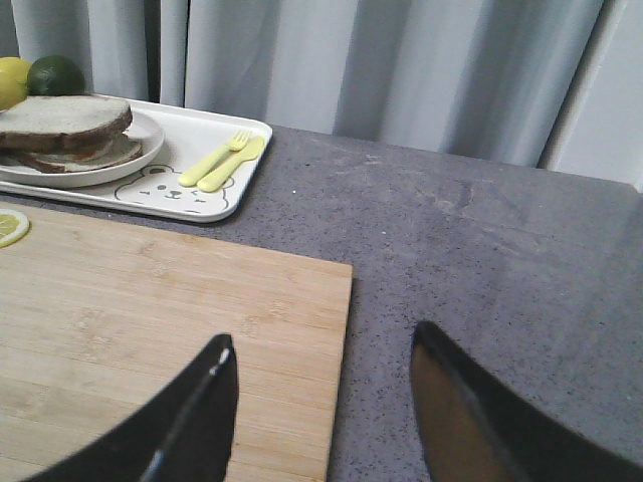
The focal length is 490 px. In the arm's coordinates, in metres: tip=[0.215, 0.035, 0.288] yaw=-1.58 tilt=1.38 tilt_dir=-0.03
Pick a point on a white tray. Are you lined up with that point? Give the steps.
White tray: pixel (151, 191)
Spot straight below the gripper: below the picture
Offset right in the picture: about -0.167 m
Offset up in the picture: about 0.379 m
Picture right, in the arm's axes = (cos(yaw), sin(yaw)) = (cos(-1.58), sin(-1.58)) = (-0.009, -1.000)
Picture up, in the arm's axes = (-sin(yaw), cos(yaw)) = (1.000, -0.009)
Move = offset right * picture right + offset up * picture up = -0.167 * (-0.009, -1.000) + 0.379 * (1.000, -0.009) = (0.381, 0.164) m
New position = tip + move = (0.215, 0.035) + (0.381, 0.164) = (0.596, 0.199) m
Distance to move = sqrt(0.381^2 + 0.164^2) = 0.415 m
Lined up (within 0.02 m)? 0.415 >= 0.02, so no
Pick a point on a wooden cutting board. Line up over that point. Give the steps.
Wooden cutting board: pixel (111, 303)
Spot straight below the gripper: below the picture
Offset right in the picture: about -0.141 m
Offset up in the picture: about 0.193 m
Picture right, in the arm's axes = (cos(yaw), sin(yaw)) = (cos(-1.58), sin(-1.58)) = (-0.009, -1.000)
Picture up, in the arm's axes = (-sin(yaw), cos(yaw)) = (1.000, -0.009)
Move = offset right * picture right + offset up * picture up = -0.141 * (-0.009, -1.000) + 0.193 * (1.000, -0.009) = (0.194, 0.139) m
New position = tip + move = (0.215, 0.035) + (0.194, 0.139) = (0.409, 0.174) m
Distance to move = sqrt(0.194^2 + 0.139^2) = 0.239 m
Lined up before moving (within 0.02 m)? 0.239 >= 0.02, so no
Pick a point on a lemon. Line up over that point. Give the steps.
Lemon: pixel (16, 220)
Spot straight below the gripper: below the picture
Offset right in the picture: about -0.247 m
Offset up in the picture: about 0.277 m
Picture right, in the arm's axes = (cos(yaw), sin(yaw)) = (cos(-1.58), sin(-1.58)) = (-0.009, -1.000)
Picture up, in the arm's axes = (-sin(yaw), cos(yaw)) = (1.000, -0.009)
Move = offset right * picture right + offset up * picture up = -0.247 * (-0.009, -1.000) + 0.277 * (1.000, -0.009) = (0.279, 0.245) m
New position = tip + move = (0.215, 0.035) + (0.279, 0.245) = (0.494, 0.280) m
Distance to move = sqrt(0.279^2 + 0.245^2) = 0.371 m
Lined up before moving (within 0.02 m)? 0.371 >= 0.02, so no
